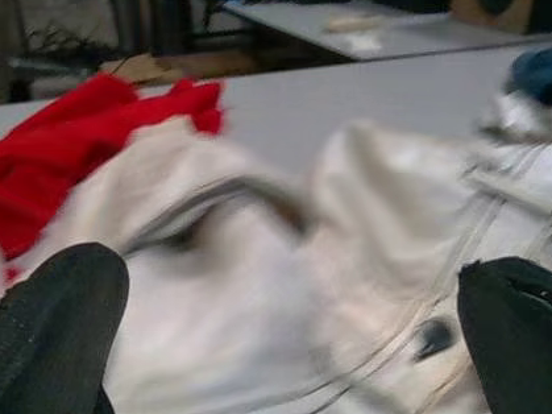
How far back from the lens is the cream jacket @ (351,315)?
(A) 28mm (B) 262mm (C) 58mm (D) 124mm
B
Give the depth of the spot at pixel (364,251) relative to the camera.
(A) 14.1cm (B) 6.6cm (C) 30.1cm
C
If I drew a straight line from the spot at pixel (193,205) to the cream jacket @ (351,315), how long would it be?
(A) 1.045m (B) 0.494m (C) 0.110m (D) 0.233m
C
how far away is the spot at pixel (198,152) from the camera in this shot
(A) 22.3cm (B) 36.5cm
A
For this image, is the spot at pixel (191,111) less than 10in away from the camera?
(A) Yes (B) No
B
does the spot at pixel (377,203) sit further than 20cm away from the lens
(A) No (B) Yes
B
